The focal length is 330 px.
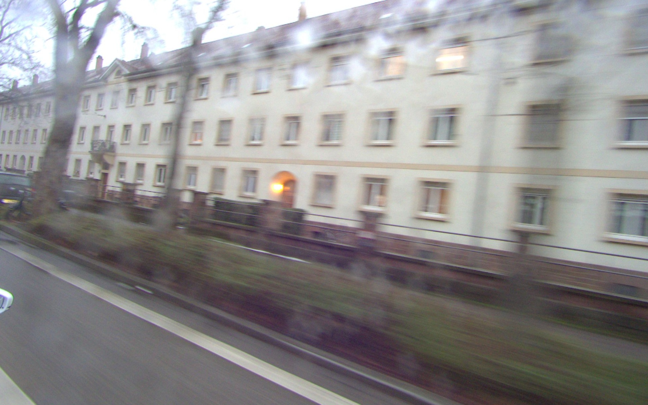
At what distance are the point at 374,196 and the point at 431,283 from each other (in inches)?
318

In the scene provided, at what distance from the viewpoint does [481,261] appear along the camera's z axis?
12.8 metres

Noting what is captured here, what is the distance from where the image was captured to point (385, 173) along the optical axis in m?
15.2

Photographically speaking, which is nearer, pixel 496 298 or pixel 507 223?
pixel 496 298

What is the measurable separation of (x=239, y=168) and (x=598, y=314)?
1791cm

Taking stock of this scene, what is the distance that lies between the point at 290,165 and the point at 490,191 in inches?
390

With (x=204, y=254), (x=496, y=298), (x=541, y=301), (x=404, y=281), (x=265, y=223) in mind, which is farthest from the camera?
(x=265, y=223)

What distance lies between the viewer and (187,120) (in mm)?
6781

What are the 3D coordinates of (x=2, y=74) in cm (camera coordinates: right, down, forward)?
(-1381, -563, 1425)

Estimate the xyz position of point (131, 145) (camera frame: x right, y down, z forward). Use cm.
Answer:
(-1568, -511, 2690)

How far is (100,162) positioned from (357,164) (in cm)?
2511

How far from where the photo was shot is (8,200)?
11.8m

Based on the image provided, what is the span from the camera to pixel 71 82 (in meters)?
9.95

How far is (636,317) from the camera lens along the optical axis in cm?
596

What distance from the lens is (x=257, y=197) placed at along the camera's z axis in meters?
19.2

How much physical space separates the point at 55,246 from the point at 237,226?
5145 mm

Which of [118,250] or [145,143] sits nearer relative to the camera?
[118,250]

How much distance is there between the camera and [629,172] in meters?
10.8

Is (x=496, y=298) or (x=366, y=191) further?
(x=366, y=191)

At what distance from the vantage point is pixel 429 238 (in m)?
13.9

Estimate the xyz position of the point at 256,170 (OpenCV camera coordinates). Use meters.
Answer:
(-4.03, -2.32, 19.41)

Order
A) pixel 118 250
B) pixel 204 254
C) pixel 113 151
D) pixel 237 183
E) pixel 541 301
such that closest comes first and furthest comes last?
pixel 541 301 < pixel 204 254 < pixel 118 250 < pixel 237 183 < pixel 113 151

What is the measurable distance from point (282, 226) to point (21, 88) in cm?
1283
